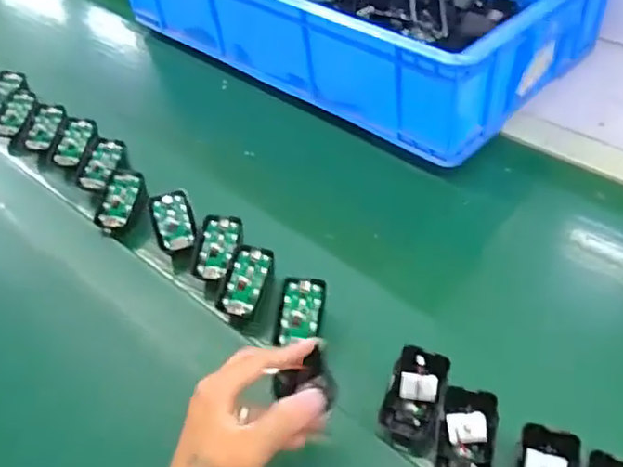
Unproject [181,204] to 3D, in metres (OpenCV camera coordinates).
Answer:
(-0.139, -0.032, 0.671)

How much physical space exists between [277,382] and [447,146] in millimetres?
364

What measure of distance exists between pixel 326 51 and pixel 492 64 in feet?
0.66

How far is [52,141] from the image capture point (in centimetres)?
79.7

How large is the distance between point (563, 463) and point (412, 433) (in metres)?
0.12

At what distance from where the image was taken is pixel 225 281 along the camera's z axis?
1.974ft

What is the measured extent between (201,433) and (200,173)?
413 mm

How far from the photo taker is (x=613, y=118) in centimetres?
74.8

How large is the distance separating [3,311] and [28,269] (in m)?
0.06

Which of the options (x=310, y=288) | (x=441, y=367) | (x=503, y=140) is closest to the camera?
(x=441, y=367)

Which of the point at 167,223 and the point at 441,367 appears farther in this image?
the point at 167,223

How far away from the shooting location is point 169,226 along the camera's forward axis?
2.164 ft

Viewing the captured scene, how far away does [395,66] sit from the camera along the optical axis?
2.142 ft

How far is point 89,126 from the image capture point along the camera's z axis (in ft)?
2.59

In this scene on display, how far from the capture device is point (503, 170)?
718mm

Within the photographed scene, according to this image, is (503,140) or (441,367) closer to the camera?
(441,367)

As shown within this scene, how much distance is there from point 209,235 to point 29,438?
0.24 m

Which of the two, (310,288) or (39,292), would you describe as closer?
(310,288)

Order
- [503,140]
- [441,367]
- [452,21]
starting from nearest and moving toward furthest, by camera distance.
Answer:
[441,367]
[503,140]
[452,21]

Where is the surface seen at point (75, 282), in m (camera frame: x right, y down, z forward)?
(-0.247, 0.051, 0.669)

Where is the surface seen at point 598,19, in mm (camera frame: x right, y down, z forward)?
(406, -303, 830)

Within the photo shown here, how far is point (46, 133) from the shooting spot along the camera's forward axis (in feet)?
2.66

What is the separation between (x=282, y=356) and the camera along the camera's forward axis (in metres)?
0.43
